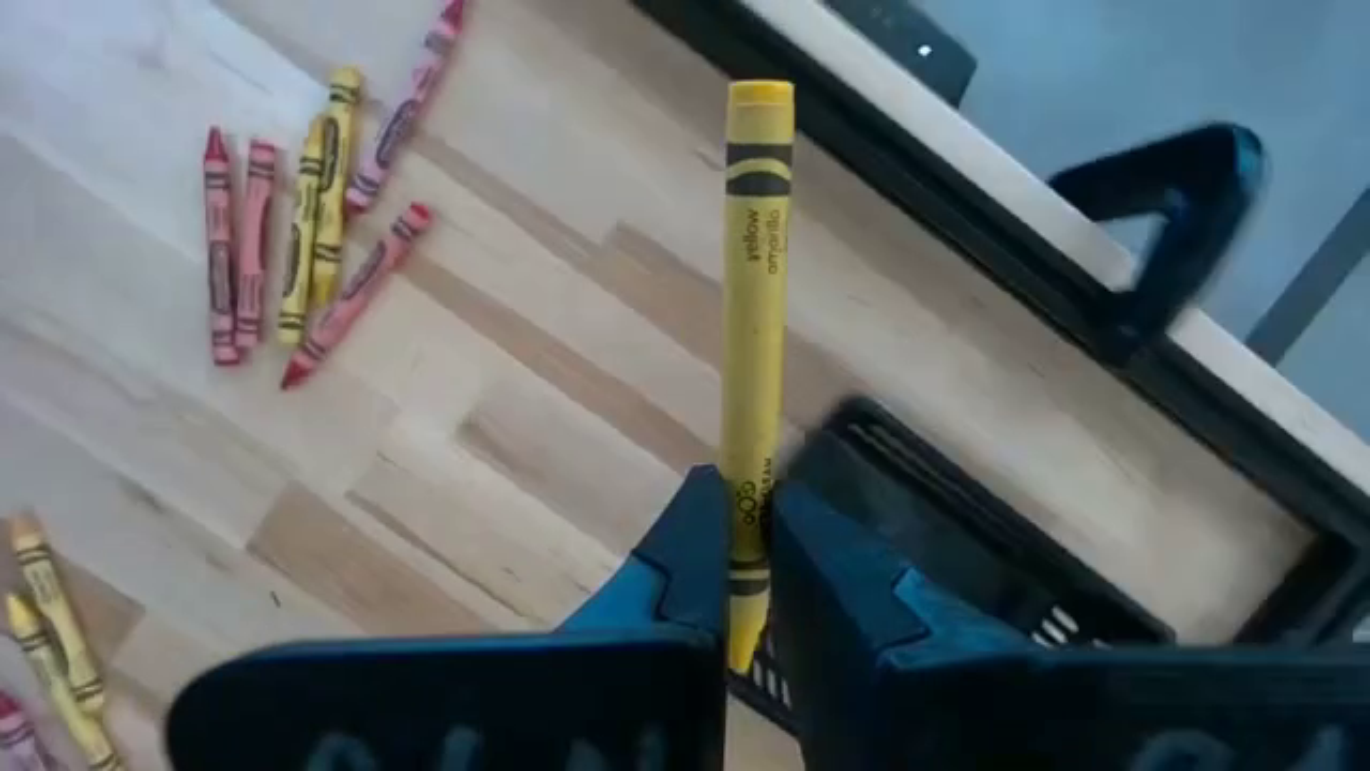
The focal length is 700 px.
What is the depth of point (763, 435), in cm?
10.3
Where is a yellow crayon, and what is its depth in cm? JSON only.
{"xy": [758, 97], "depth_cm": 9.1}
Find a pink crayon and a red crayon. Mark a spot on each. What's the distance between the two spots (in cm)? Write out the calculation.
Pink crayon: pixel (264, 153), depth ≈ 26.8 cm
Red crayon: pixel (217, 153), depth ≈ 26.8 cm
Gap in the image plane ≈ 1.8 cm
Depth gap = 26.8 − 26.8 = 0.0 cm
Straight-line distance = √(gap in the image plane² + depth gap²) = √(1.8² + 0.0²) = 1.8 cm
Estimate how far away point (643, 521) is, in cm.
29.5
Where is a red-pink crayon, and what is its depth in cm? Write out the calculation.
Pixel: (330, 328)
Opposite edges: (281, 387), (426, 209)
Apparent size = √((426 − 281)² + (387 − 209)²) = 230 px
Real size ≈ 9.4 cm
Distance = focal length × real size ÷ apparent size = 700 × 9.4 ÷ 230 = 28.6 cm
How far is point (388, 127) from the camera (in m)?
0.266
